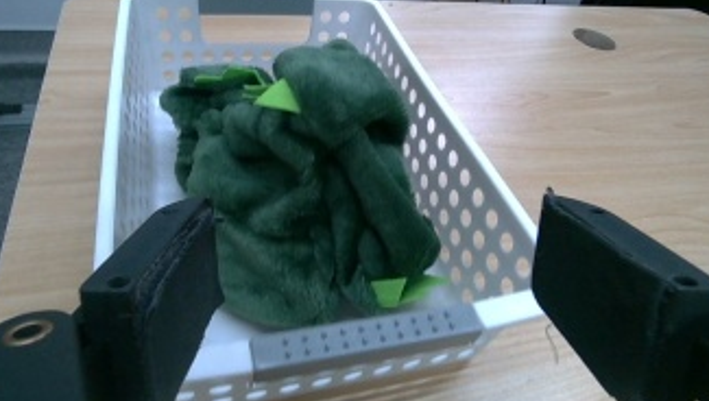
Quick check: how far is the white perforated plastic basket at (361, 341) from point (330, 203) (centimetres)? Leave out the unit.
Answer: 8.7
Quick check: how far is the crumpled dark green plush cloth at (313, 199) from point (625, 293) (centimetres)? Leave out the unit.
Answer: 14.4
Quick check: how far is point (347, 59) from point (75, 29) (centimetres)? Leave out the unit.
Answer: 30.0
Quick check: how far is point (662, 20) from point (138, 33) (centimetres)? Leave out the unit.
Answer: 64.0
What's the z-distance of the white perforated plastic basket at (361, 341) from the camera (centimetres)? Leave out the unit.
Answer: 15.5
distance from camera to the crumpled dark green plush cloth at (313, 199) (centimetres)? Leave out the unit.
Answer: 20.7
